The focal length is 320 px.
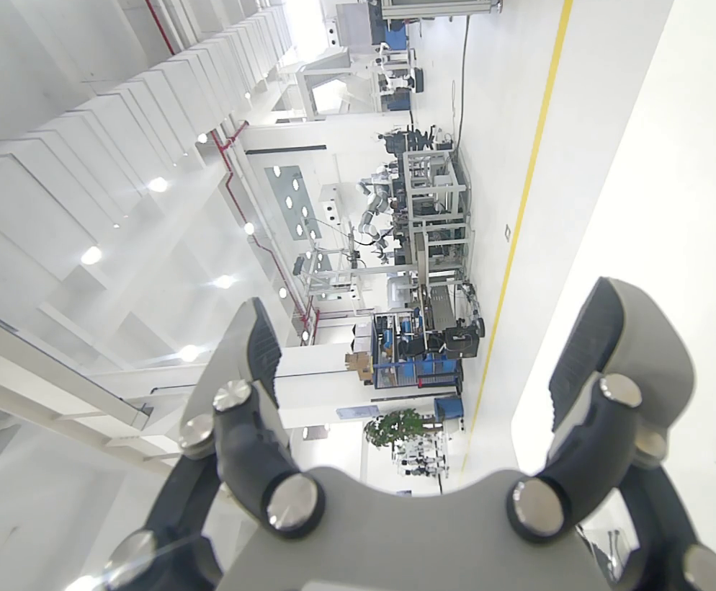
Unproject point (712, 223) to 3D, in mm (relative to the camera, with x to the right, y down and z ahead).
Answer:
(264, -53, 190)

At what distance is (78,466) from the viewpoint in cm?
731.5

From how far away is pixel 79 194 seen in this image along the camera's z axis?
8.380m

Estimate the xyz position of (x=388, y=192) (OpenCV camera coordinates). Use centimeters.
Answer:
(46.4, -143.7, 439.3)

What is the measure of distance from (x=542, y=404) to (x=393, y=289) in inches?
176.66

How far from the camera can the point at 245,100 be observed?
12768 mm

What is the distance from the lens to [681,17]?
0.192 m

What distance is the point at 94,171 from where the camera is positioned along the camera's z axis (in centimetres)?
869.4

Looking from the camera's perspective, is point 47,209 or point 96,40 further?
point 96,40

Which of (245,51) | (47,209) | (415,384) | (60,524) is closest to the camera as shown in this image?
(415,384)

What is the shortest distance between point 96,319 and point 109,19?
8.178 meters

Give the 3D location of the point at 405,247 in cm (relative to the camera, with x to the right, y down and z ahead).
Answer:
(81.0, -77.3, 504.6)

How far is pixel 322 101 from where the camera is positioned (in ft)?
38.898

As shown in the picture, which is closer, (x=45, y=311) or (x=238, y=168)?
(x=45, y=311)

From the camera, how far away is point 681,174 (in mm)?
210

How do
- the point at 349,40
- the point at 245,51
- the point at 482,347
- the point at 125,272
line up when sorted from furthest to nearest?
the point at 245,51, the point at 349,40, the point at 125,272, the point at 482,347

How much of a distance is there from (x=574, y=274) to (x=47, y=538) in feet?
30.516

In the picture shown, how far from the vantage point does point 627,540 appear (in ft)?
1.109

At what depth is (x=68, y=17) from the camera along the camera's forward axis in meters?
8.700

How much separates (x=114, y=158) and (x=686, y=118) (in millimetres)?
11325

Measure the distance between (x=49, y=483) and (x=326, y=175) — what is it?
32.537 ft

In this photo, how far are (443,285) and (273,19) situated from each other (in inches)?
476.94

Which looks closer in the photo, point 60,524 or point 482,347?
point 482,347
